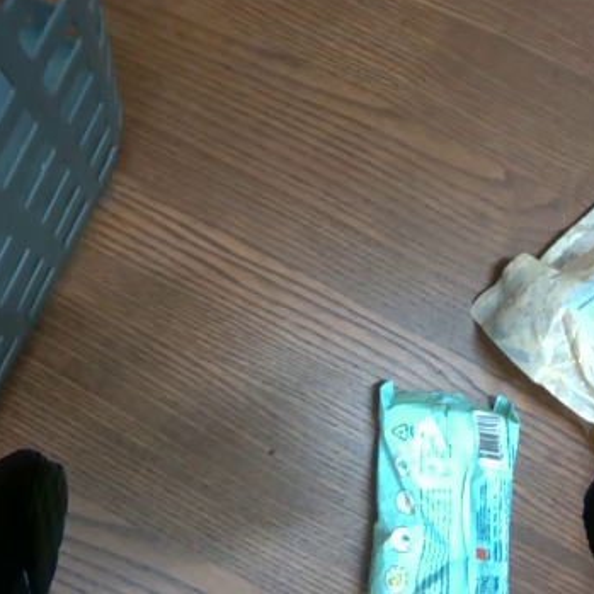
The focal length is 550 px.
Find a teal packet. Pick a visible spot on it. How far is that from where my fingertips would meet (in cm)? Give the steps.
Where the fingertips would meet: pixel (313, 485), depth ≈ 9.5 cm
Teal packet: pixel (446, 451), depth ≈ 29.5 cm
Ahead = object depth − fingertip depth = 29.5 − 9.5 = 20.0 cm
Right of the fingertips ≈ 6.9 cm
Down from the fingertips ≈ 5.3 cm
Straight-line distance = √(ahead² + right² + down²) = √(20.0² + 6.9² + 5.3²) = 21.8 cm
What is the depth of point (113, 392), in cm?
30.3
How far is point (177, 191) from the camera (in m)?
0.33
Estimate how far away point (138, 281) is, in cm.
31.6
